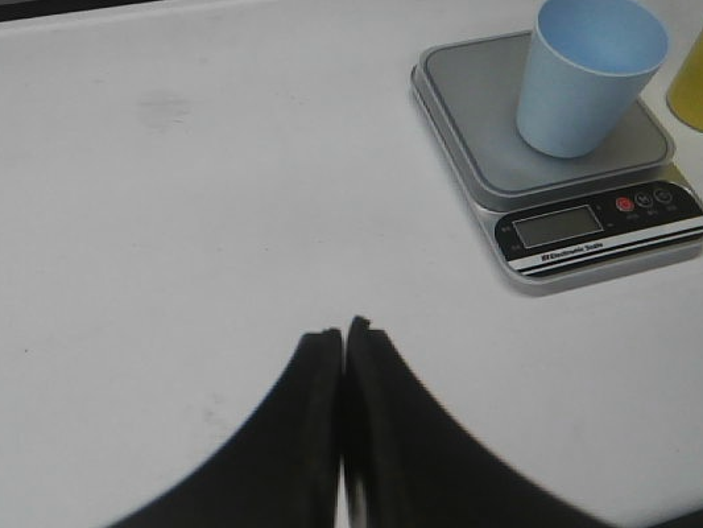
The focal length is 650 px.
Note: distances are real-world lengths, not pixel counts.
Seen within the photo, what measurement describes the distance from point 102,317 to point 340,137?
208 mm

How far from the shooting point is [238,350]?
382mm

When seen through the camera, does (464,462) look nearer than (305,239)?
Yes

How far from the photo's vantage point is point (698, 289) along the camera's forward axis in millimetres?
419

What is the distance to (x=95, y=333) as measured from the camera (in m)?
0.38

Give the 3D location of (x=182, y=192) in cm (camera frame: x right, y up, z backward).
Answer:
(-11.7, 5.0, -44.3)

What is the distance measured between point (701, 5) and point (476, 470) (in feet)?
2.10

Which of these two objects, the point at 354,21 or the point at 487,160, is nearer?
the point at 487,160

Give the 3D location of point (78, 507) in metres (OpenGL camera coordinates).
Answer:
(-0.137, -0.122, -0.334)

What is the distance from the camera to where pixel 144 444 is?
0.35m

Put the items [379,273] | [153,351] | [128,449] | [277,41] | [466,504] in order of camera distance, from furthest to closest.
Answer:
1. [277,41]
2. [379,273]
3. [153,351]
4. [128,449]
5. [466,504]

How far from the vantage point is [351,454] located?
0.11 metres

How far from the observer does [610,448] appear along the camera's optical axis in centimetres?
36.2

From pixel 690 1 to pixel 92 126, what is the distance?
0.53 meters

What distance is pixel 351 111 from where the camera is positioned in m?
0.49

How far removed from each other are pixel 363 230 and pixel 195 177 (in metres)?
0.12

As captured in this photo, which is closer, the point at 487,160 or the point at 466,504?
the point at 466,504

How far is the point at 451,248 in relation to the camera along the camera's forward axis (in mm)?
427

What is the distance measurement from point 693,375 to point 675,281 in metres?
0.06

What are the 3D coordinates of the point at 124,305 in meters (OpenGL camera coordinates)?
(-0.138, -0.025, -0.394)

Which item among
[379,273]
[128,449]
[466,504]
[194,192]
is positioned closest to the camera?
[466,504]

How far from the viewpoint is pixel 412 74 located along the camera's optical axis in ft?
1.60

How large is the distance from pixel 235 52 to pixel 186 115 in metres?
0.08
